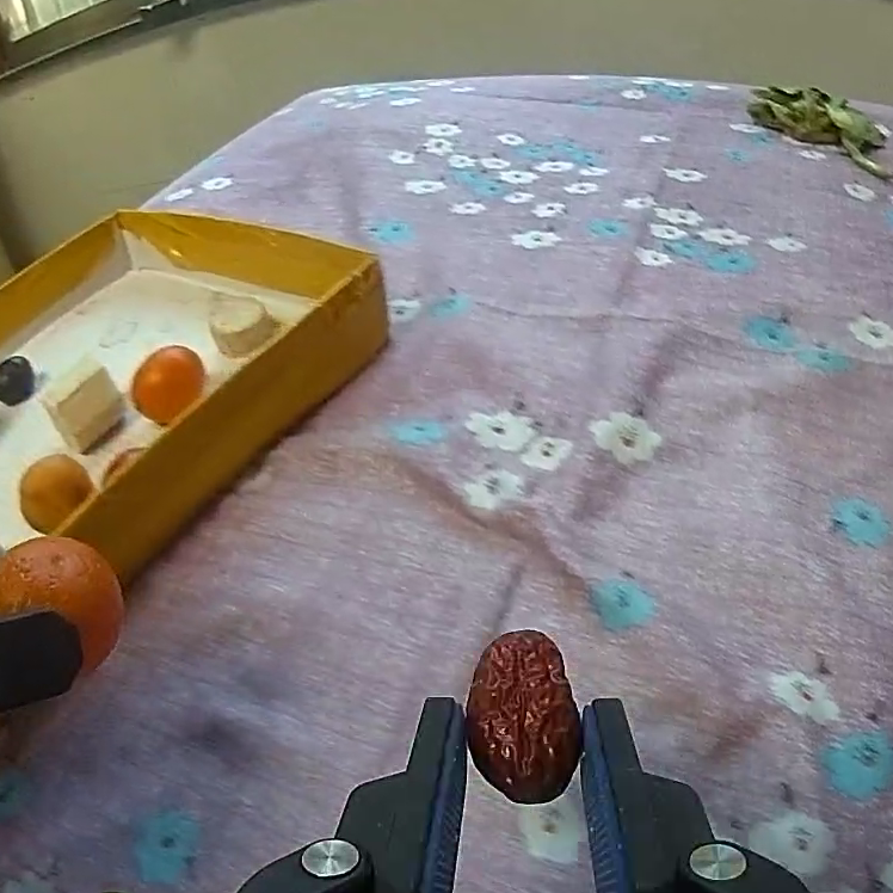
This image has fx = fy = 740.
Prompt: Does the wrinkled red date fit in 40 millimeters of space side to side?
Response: yes

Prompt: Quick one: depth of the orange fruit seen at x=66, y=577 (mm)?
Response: 142 millimeters

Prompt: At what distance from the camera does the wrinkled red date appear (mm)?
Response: 115 millimeters

